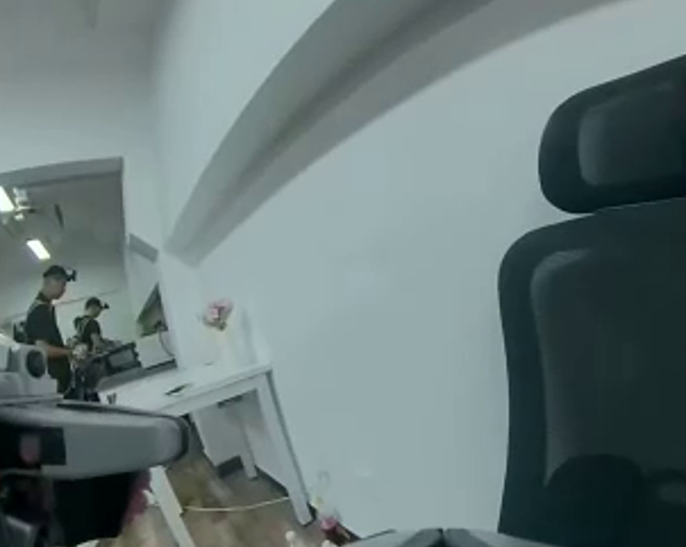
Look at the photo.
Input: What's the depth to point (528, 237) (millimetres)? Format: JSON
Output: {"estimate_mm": 424}
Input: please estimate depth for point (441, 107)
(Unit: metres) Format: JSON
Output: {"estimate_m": 0.589}
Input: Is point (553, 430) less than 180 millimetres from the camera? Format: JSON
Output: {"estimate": false}
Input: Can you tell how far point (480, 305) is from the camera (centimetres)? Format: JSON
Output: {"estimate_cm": 54.7}
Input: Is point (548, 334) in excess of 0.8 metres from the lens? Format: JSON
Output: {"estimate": false}
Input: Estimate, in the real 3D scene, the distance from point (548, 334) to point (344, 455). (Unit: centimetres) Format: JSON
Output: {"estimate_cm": 84.2}
